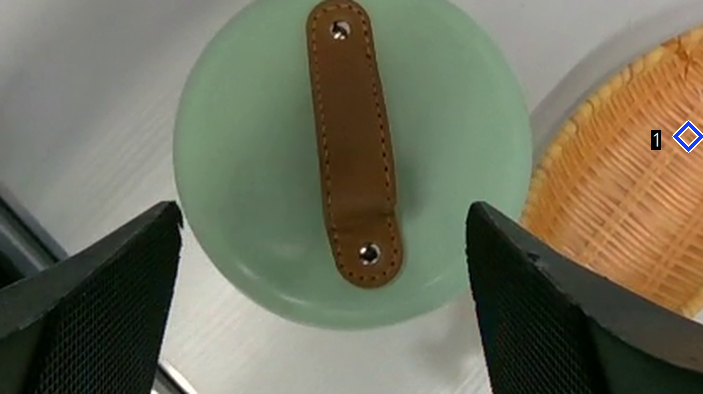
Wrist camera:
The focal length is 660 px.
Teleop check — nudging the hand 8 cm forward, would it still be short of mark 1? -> Yes.
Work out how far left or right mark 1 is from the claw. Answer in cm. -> Right by 19.2 cm.
